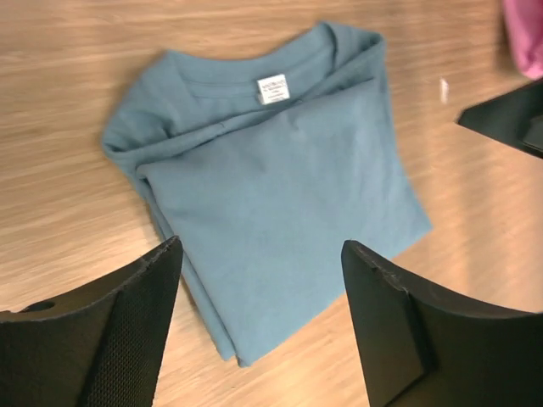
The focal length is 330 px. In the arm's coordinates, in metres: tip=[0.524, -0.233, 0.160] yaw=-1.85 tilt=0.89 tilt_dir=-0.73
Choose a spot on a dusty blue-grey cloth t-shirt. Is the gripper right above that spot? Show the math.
Dusty blue-grey cloth t-shirt: pixel (263, 188)
Going straight down, the gripper lands at: (200, 219)
Gap right in the image ≈ 0.047 m
Gap up in the image ≈ 0.021 m
Image right, in the arm's axes = (cos(yaw), sin(yaw)) = (cos(-1.85), sin(-1.85)) = (-0.276, -0.961)
Image up, in the arm's axes = (-sin(yaw), cos(yaw)) = (0.961, -0.276)
Move = gap right × image right + gap up × image up = 0.047 × (-0.276, -0.961) + 0.021 × (0.961, -0.276) = (0.007, -0.051) m
New position = tip + move = (0.524, -0.233) + (0.007, -0.051) = (0.531, -0.284) m
Distance to move = √(0.007² + (-0.051)²) = 0.051 m
Lined up (within 0.02 m)? 0.051 ≥ 0.02, so no
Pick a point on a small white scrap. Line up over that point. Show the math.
Small white scrap: pixel (444, 85)
Going straight down, the gripper lands at: (200, 219)
Gap right in the image ≈ 0.316 m
Gap up in the image ≈ 0.138 m
Image right, in the arm's axes = (cos(yaw), sin(yaw)) = (cos(-1.85), sin(-1.85)) = (-0.276, -0.961)
Image up, in the arm's axes = (-sin(yaw), cos(yaw)) = (0.961, -0.276)
Move = gap right × image right + gap up × image up = 0.316 × (-0.276, -0.961) + 0.138 × (0.961, -0.276) = (0.045, -0.342) m
New position = tip + move = (0.524, -0.233) + (0.045, -0.342) = (0.569, -0.575) m
Distance to move = √(0.045² + (-0.342)²) = 0.345 m
Lined up before the move (within 0.02 m)? 0.345 ≥ 0.02, so no
